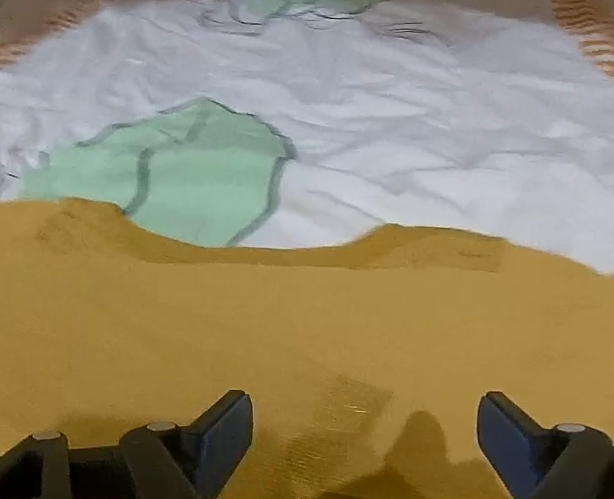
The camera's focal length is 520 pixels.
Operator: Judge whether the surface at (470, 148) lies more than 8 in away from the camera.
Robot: yes
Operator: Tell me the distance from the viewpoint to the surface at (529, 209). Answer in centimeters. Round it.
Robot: The range from the camera to the surface at (529, 209) is 28 cm.
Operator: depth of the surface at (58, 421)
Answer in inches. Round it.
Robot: Relative to the camera, the surface at (58, 421) sits at a depth of 7 in.
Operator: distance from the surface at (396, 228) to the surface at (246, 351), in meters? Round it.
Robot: A straight line from the surface at (396, 228) to the surface at (246, 351) would be 0.10 m long.
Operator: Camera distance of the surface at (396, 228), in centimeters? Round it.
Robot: From the lens, the surface at (396, 228) is about 27 cm away.
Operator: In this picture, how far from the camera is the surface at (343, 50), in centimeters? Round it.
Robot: The camera is separated from the surface at (343, 50) by 50 cm.
